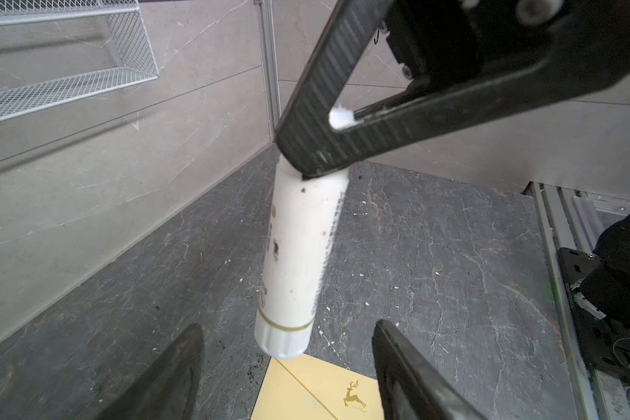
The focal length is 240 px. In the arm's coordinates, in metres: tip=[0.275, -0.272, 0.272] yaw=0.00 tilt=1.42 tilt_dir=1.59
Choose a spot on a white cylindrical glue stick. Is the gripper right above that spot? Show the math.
White cylindrical glue stick: at (306, 202)
Spot straight below the gripper: (286, 339)
Gap right in the image ~ 0.013 m
Gap up in the image ~ 0.013 m
Image right, in the arm's axes = (cos(yaw), sin(yaw)) = (cos(0.00), sin(0.00)) = (1.000, 0.000)
Image up, in the arm's axes = (-sin(yaw), cos(yaw)) = (0.000, 1.000)
Move = gap right * image right + gap up * image up = 0.013 * (1.000, 0.000) + 0.013 * (0.000, 1.000) = (0.013, 0.013) m
Target = tip + move = (0.275, -0.272) + (0.013, 0.013) = (0.288, -0.259) m
Length of the move = sqrt(0.013**2 + 0.013**2) = 0.018 m
Lined up (within 0.02 m)? 0.018 < 0.02, so yes
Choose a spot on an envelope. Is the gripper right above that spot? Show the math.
Envelope: at (315, 393)
Spot straight below the gripper: (286, 339)
Gap right in the image ~ 0.007 m
Gap up in the image ~ 0.064 m (as if seen from straight overhead; perspective puts the point's pixel below the landing spot)
Image right, in the arm's axes = (cos(yaw), sin(yaw)) = (cos(0.00), sin(0.00)) = (1.000, 0.000)
Image up, in the arm's axes = (-sin(yaw), cos(yaw)) = (0.000, 1.000)
Move = gap right * image right + gap up * image up = 0.007 * (1.000, 0.000) + 0.064 * (0.000, 1.000) = (0.007, 0.064) m
Target = tip + move = (0.275, -0.272) + (0.007, 0.064) = (0.282, -0.208) m
Length of the move = sqrt(0.007**2 + 0.064**2) = 0.064 m
Lined up (within 0.02 m)? 0.064 >= 0.02, so no
